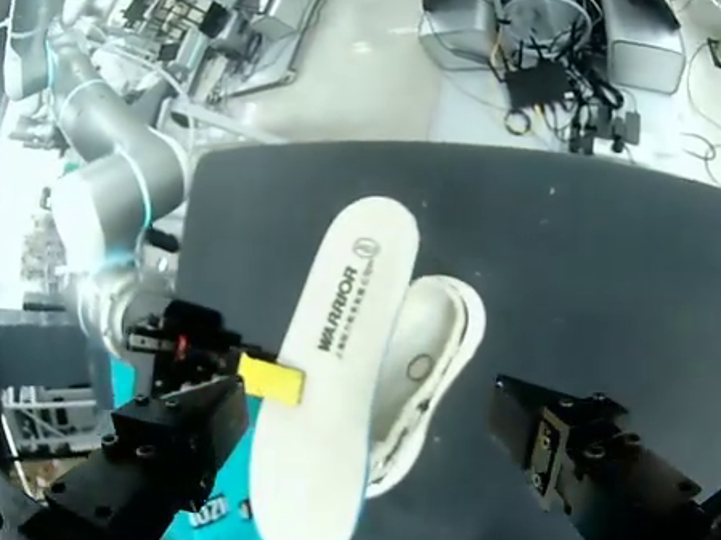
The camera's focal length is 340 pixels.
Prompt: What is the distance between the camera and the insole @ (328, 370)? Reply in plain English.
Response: Seen from the camera, the insole @ (328, 370) lies at a depth of 18.8 centimetres.

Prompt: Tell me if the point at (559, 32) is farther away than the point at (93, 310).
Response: Yes

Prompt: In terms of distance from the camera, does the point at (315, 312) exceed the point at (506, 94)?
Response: No

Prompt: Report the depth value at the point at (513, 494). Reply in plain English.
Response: In this image, the depth of the point at (513, 494) is roughly 25.1 centimetres.

